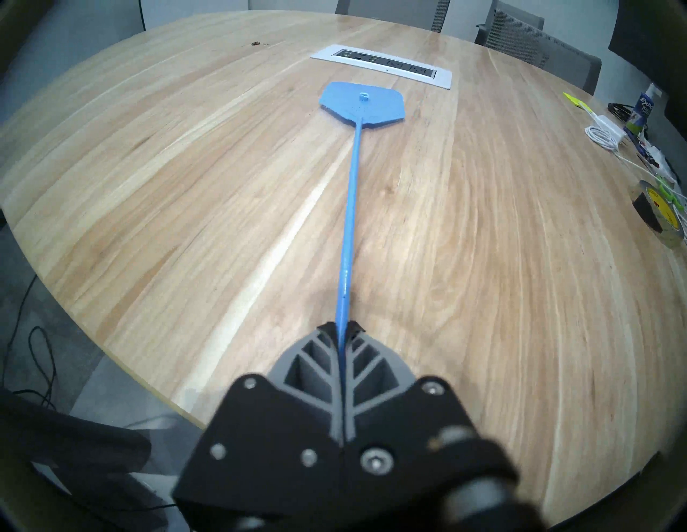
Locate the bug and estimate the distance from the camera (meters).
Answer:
[256, 43], 0.466 meters

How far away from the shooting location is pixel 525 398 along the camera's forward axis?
0.430 ft

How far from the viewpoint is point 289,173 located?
0.23 metres

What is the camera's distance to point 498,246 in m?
0.20

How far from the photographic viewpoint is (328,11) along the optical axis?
205.9 centimetres

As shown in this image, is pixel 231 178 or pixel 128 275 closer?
pixel 128 275

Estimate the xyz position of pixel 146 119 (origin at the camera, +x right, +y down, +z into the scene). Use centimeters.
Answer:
(-23.1, -16.9, 27.1)

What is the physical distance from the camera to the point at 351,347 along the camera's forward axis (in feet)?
0.34

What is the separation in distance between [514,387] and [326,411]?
128mm

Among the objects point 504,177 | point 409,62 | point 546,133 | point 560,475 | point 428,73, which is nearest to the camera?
point 560,475

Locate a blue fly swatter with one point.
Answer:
(362, 104)

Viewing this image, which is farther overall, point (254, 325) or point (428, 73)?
point (428, 73)

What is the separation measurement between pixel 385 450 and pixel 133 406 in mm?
929

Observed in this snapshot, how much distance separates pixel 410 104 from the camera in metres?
0.33

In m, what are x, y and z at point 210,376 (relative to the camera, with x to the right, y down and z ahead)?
(-0.067, 0.061, 0.127)

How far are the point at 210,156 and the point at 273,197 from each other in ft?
0.28

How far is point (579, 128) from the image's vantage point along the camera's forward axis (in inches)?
15.63

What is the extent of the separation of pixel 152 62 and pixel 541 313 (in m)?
0.69

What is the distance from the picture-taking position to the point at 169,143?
0.794 feet
